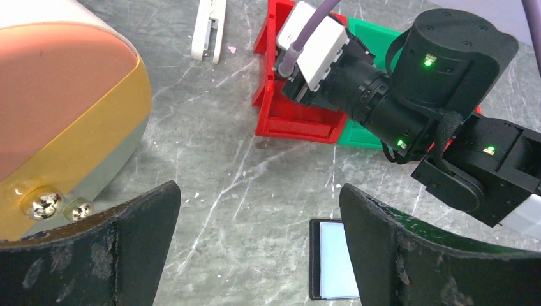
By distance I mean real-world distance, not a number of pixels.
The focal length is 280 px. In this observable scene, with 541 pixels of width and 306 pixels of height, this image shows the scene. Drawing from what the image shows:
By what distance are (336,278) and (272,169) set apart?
0.561 feet

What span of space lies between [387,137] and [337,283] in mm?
216

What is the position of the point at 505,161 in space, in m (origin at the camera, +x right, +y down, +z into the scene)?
(0.184, 0.005, 0.212)

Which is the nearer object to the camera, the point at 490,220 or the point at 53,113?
the point at 53,113

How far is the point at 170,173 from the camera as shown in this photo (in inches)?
13.50

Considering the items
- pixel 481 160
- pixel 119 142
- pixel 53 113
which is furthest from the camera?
pixel 119 142

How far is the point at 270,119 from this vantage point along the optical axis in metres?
0.36

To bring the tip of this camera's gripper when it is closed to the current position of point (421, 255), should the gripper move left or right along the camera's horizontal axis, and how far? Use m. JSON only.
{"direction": "right", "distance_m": 0.045}

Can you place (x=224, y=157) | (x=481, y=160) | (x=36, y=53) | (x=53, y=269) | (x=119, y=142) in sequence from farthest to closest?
1. (x=224, y=157)
2. (x=119, y=142)
3. (x=481, y=160)
4. (x=36, y=53)
5. (x=53, y=269)

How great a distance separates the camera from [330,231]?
384 millimetres

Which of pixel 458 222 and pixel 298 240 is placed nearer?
pixel 298 240

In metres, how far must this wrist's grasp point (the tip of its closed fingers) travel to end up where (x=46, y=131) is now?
0.12

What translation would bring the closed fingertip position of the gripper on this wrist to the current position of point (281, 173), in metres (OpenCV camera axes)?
(0.023, 0.009, 0.241)

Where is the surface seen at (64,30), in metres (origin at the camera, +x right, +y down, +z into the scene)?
(-0.092, -0.056, 0.122)

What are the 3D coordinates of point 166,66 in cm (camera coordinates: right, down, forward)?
(-14.2, -12.1, 37.5)

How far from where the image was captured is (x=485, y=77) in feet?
0.63

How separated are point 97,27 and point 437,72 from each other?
0.23m

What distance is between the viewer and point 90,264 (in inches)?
2.96

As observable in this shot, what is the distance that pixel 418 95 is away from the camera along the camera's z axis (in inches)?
8.83

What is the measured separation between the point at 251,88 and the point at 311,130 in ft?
0.36

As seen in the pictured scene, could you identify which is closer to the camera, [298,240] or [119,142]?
[119,142]

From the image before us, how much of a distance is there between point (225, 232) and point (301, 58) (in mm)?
227

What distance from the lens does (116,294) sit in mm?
88

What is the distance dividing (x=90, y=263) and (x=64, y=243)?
0.01 meters

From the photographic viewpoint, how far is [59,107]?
0.15 meters

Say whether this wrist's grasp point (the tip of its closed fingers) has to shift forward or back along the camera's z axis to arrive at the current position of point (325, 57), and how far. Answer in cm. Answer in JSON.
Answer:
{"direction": "forward", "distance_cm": 8.6}

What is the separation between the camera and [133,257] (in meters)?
0.10
